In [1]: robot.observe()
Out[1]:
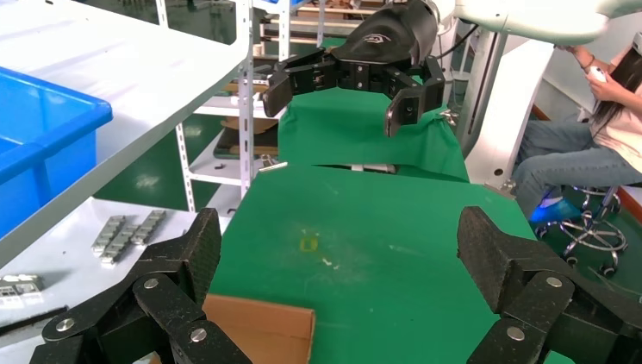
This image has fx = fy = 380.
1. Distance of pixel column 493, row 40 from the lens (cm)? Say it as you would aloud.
one hundred sixty-eight centimetres
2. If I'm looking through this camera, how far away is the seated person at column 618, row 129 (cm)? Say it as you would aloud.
one hundred fifty-seven centimetres
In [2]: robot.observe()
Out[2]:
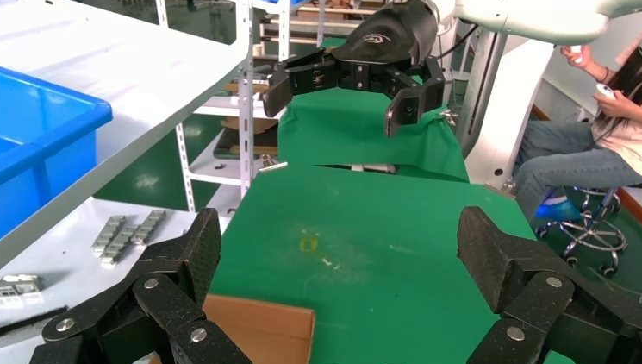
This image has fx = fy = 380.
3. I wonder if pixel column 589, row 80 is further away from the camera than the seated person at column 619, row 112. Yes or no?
yes
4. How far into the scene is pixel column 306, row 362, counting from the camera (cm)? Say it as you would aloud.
forty-eight centimetres
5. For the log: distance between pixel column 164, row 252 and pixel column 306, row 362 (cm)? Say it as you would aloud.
forty-two centimetres
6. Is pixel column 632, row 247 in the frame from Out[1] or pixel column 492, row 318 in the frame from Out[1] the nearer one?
pixel column 492, row 318 in the frame from Out[1]
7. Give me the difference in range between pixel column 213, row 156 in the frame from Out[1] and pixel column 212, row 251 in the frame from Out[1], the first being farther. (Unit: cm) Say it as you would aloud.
one hundred sixty-seven centimetres
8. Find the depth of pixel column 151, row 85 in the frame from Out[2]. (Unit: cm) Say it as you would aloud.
fifty-four centimetres
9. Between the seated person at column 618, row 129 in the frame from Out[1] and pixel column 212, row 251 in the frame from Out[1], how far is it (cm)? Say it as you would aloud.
one hundred ninety-two centimetres
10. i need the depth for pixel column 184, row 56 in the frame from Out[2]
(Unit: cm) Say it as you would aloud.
sixty-six centimetres
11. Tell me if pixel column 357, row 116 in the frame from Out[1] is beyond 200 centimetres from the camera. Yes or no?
no
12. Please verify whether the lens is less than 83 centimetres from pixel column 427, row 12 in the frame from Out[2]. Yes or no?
yes
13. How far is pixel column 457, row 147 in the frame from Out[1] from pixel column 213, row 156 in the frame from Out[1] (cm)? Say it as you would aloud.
one hundred eleven centimetres
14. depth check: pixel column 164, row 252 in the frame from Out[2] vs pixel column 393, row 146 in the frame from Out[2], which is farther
pixel column 393, row 146 in the frame from Out[2]
